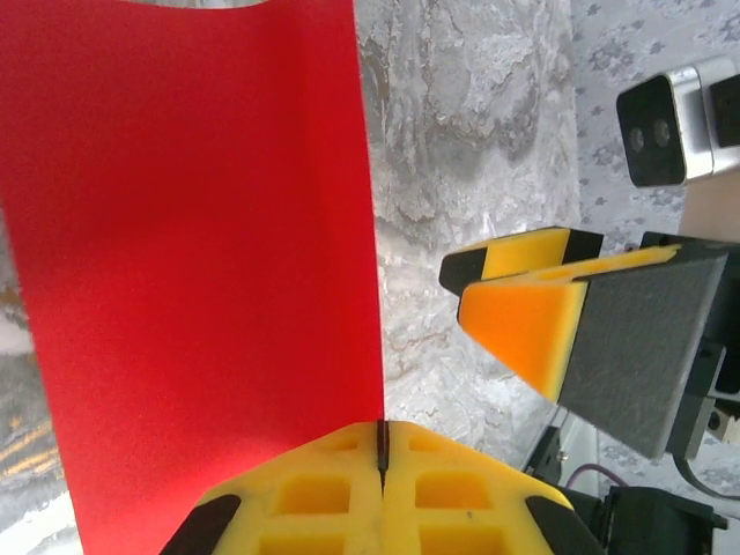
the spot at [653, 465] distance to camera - 633 millimeters
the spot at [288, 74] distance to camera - 173 millimeters
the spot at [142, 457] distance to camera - 142 millimeters
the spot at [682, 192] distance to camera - 518 millimeters
